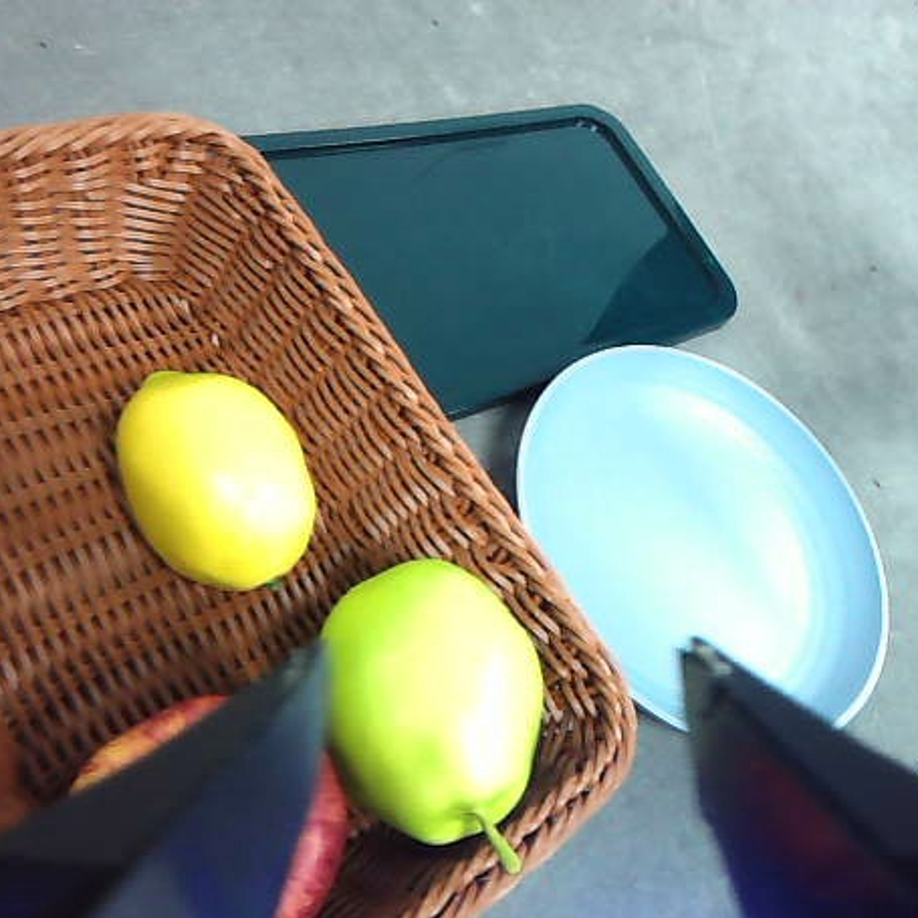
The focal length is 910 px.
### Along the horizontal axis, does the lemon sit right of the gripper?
No.

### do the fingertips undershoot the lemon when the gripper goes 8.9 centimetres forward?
Yes.

